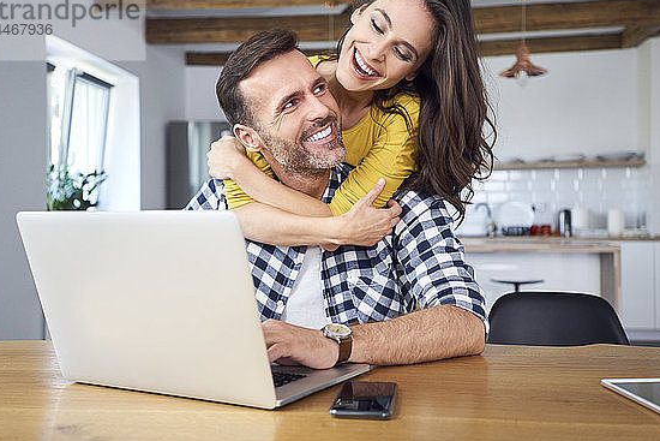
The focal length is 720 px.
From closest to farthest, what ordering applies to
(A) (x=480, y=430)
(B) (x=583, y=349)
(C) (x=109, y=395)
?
(A) (x=480, y=430) → (C) (x=109, y=395) → (B) (x=583, y=349)

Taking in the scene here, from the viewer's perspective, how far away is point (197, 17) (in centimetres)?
728

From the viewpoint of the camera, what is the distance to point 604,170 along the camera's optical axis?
7.57 meters

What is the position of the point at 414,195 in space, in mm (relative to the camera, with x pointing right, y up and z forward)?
(212, 63, 1808)

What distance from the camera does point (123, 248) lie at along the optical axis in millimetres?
1077

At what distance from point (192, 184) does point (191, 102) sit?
3.94ft

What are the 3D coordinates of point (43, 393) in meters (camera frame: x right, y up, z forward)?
(-0.48, -0.29, 1.21)

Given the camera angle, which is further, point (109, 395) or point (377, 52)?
point (377, 52)

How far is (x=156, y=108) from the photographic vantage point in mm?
7355

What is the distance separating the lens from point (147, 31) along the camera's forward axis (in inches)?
280

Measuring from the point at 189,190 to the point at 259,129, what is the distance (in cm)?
602

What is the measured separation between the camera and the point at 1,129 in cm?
430

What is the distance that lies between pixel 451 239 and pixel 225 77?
693 mm

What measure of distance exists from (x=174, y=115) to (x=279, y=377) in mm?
7099

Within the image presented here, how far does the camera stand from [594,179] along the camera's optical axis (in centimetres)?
759

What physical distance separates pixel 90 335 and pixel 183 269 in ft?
0.94

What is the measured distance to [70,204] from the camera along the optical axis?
198 inches

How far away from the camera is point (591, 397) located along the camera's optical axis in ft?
3.74

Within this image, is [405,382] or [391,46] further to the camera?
[391,46]

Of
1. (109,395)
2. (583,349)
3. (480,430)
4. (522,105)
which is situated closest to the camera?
(480,430)

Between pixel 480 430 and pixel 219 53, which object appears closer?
pixel 480 430

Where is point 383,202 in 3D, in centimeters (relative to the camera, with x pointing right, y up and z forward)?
(13, 4, 177)

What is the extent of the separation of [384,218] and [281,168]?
1.21 ft
